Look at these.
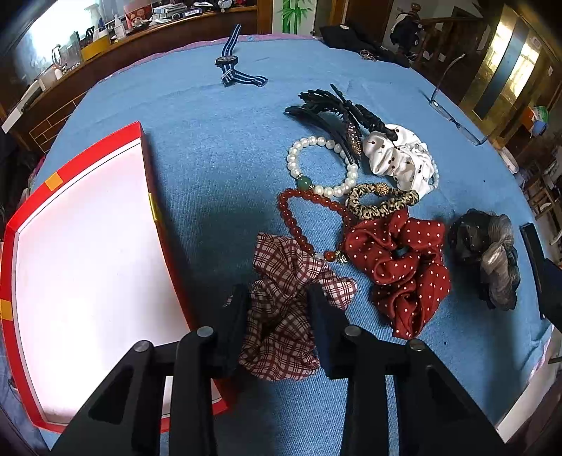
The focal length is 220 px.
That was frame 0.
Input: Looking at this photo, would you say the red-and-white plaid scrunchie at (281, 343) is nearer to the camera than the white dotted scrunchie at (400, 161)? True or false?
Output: true
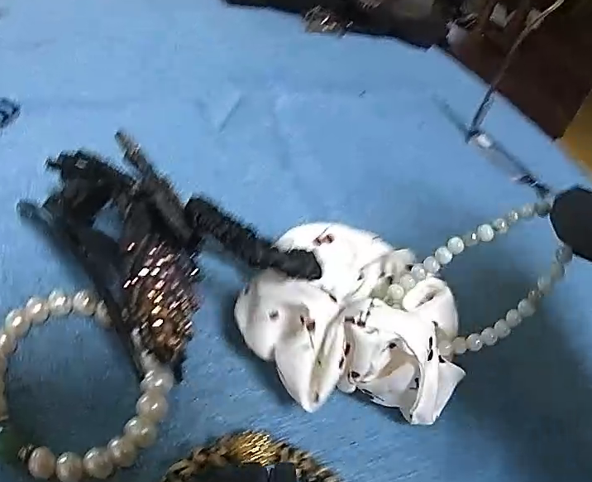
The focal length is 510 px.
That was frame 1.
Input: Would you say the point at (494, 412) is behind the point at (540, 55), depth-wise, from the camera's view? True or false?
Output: false
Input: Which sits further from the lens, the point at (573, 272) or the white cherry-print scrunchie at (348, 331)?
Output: the point at (573, 272)
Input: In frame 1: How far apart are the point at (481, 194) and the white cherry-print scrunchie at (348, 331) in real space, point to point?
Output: 20.0 cm
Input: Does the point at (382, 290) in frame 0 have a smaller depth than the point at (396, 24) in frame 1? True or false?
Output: true
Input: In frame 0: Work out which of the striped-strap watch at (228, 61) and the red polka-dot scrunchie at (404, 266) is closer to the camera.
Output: the red polka-dot scrunchie
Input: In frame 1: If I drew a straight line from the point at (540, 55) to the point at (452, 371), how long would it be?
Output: 308.8 cm
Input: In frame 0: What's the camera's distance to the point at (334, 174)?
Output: 18.8 cm
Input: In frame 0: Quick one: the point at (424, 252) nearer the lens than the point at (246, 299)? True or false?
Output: false
